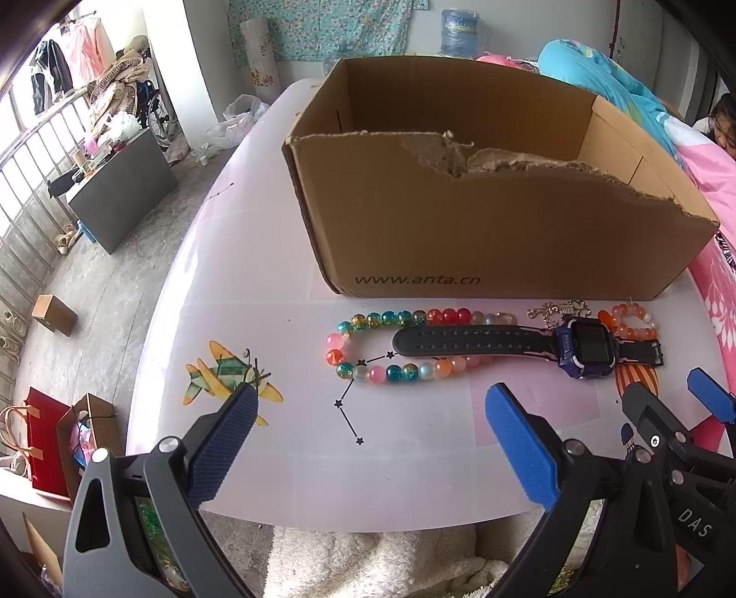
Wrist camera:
Compared with the surface at (133, 318), is the black-strapped purple watch at (583, 347) farther from the camera?
Answer: No
Which of the surface at (188, 312) and the white table at (275, 437) is at the greater distance from the camera?
Answer: The surface at (188, 312)
quick q: the surface at (478, 255) under 0.25 m from the cam?
Answer: Yes
Estimate depth: the torn cardboard box at (482, 230). Report lengths in m.
Answer: 0.124 m
Please identify which of the surface at (515, 334) and the surface at (265, 325) is nearest the camera.
Answer: The surface at (515, 334)
How much distance separates the camera from the surface at (215, 208) (m)?
Answer: 0.244 m
Could you estimate how far the surface at (399, 267) is from the camera (m)?
Answer: 0.153 m
